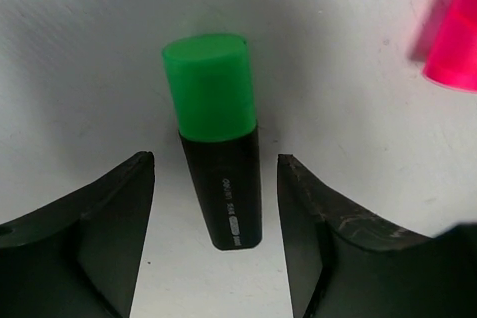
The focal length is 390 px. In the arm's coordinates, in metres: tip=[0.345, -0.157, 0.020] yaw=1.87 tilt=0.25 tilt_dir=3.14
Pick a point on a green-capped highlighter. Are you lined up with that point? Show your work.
Green-capped highlighter: pixel (214, 138)
Spot straight below the gripper: (213, 162)
Gap right in the image ≈ 0.001 m
Gap up in the image ≈ 0.017 m
Image right, in the arm's axes = (cos(yaw), sin(yaw)) = (cos(1.87), sin(1.87)) = (-0.295, 0.956)
Image up, in the arm's axes = (-sin(yaw), cos(yaw)) = (-0.956, -0.295)
Move = gap right × image right + gap up × image up = 0.001 × (-0.295, 0.956) + 0.017 × (-0.956, -0.295) = (-0.017, -0.004) m
Target = tip + move = (0.345, -0.157) + (-0.017, -0.004) = (0.328, -0.161) m
Length of the move = √((-0.017)² + (-0.004)²) = 0.017 m
Lined up (within 0.02 m)? 0.017 < 0.02, so yes
